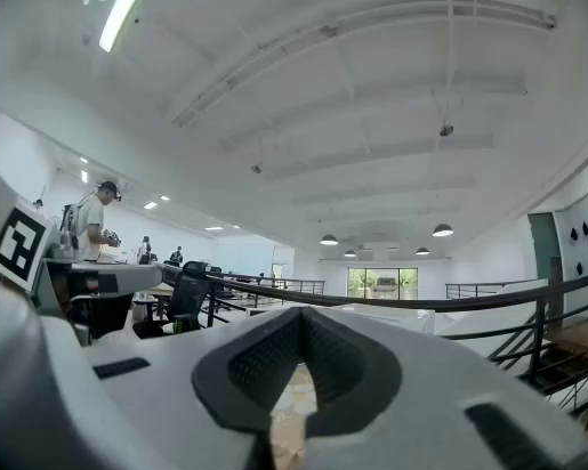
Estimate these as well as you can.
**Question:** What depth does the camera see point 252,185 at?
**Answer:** It's about 4.7 m away.

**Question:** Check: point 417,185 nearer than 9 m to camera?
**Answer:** yep

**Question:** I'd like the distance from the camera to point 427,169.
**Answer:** Looks like 3.2 m.

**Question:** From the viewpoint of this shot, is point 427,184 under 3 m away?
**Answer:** nope

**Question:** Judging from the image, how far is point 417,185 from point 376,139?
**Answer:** Roughly 2.0 m in a straight line.

